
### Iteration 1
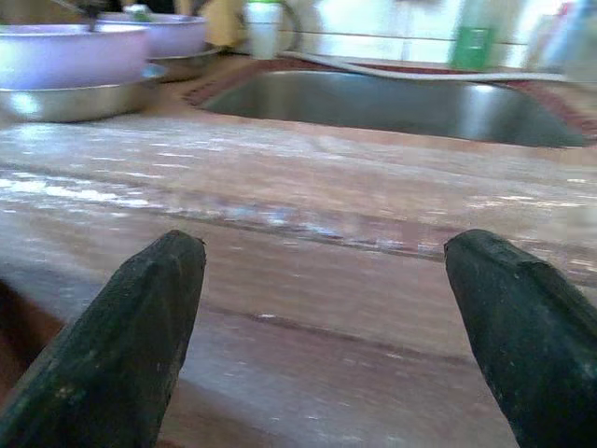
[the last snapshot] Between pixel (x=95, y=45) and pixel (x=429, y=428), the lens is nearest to pixel (x=429, y=428).

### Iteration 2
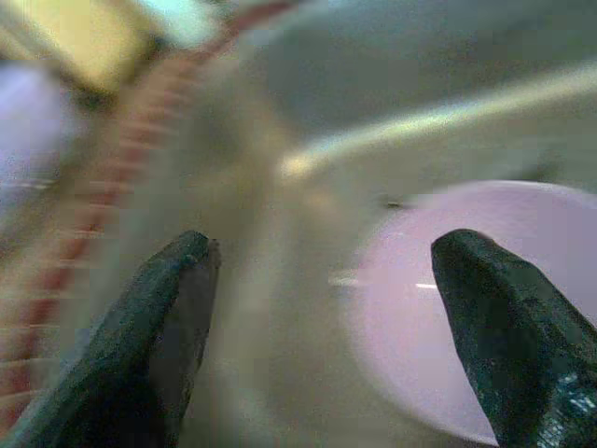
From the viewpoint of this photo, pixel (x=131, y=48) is 344 millimeters away.
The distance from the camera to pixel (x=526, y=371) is 63 millimeters.
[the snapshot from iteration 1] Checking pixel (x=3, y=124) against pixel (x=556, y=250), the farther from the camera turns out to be pixel (x=3, y=124).
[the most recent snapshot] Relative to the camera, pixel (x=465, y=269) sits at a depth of 84 millimeters.
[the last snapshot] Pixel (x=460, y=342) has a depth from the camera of 87 millimeters.
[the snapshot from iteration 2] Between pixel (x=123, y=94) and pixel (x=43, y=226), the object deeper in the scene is pixel (x=123, y=94).
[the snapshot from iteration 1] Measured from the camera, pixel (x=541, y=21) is 554 millimeters away.
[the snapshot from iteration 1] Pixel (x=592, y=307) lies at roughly 65 millimeters from the camera.
